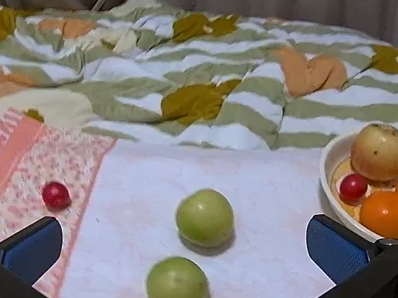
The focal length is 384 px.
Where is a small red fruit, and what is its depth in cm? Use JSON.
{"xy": [56, 194], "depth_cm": 39.3}
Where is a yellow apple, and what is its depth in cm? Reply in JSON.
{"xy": [379, 153], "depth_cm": 39.7}
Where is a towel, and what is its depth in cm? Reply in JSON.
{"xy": [133, 186], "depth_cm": 43.2}
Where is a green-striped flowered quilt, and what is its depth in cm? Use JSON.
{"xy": [133, 73], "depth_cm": 97.2}
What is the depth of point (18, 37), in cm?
102.5
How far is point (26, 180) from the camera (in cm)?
43.1
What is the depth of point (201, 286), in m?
0.291
